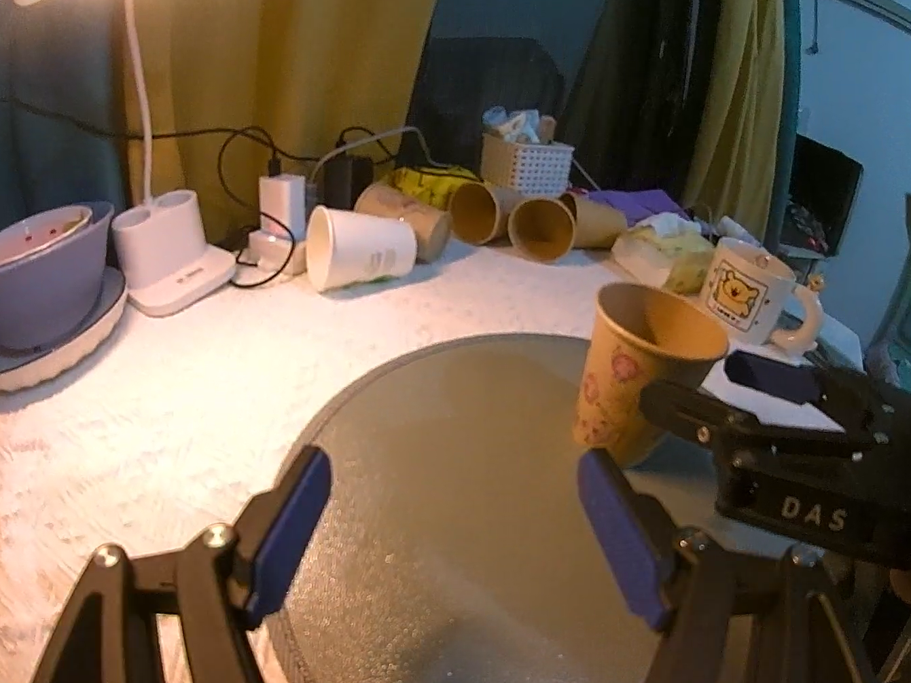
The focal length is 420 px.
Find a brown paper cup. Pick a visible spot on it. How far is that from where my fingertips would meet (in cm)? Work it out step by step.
Where the fingertips would meet: at (450, 457), depth ≈ 13.1 cm
Brown paper cup: at (384, 201), depth ≈ 39.2 cm
Ahead = object depth - fingertip depth = 39.2 - 13.1 = 26.1 cm
Right of the fingertips ≈ -6.6 cm
Down from the fingertips ≈ -18.0 cm
Straight-line distance = sqrt(ahead^2 + right^2 + down^2) = sqrt(26.1^2 + (-6.6)^2 + (-18.0)^2) = 32.4 cm
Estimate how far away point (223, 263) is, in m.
0.34
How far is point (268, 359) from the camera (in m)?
0.26
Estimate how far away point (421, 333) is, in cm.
31.1
